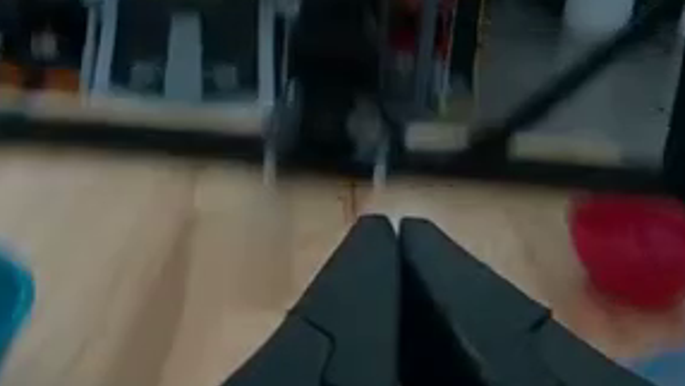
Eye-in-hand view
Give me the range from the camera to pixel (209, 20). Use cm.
About 213.5 cm from the camera.
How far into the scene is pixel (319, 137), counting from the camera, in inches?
Estimated at 30.0 in.
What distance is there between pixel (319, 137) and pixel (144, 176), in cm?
~17.1 cm
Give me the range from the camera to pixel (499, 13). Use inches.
186.0 in, roughly.
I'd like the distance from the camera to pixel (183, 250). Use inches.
Maybe 23.1 in.
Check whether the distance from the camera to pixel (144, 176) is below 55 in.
yes
